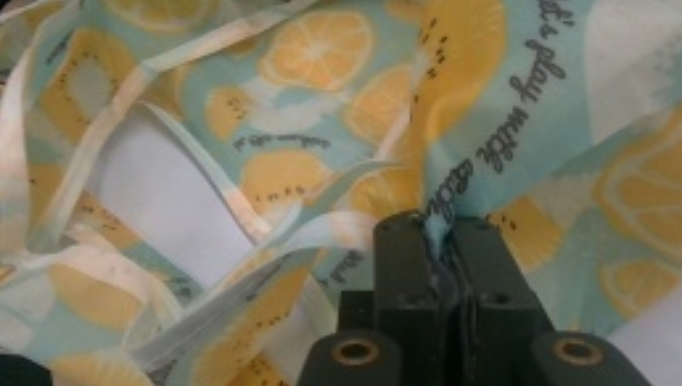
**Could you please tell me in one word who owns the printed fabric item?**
Unknown

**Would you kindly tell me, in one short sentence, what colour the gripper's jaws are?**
The gripper's jaws are black.

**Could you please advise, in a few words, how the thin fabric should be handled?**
Grip gently and avoid snagging it.

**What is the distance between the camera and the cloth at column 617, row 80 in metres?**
0.102

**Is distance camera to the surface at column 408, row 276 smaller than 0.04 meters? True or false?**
False.

